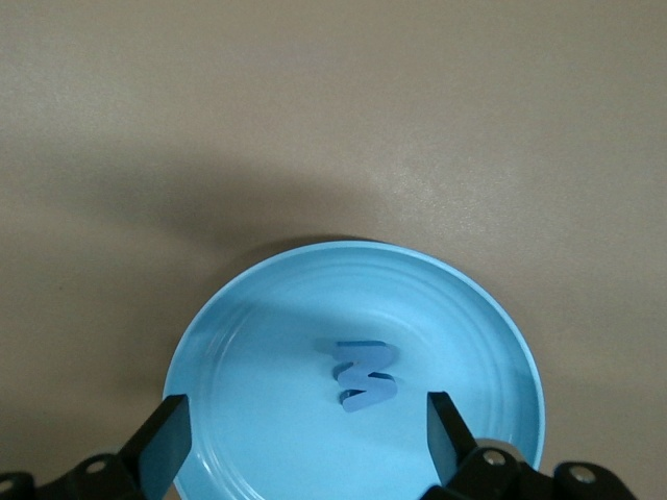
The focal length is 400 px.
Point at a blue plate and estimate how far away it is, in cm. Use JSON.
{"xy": [274, 434], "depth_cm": 22.9}
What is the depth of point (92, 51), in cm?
20.8
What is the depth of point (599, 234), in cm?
21.7
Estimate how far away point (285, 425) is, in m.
0.228
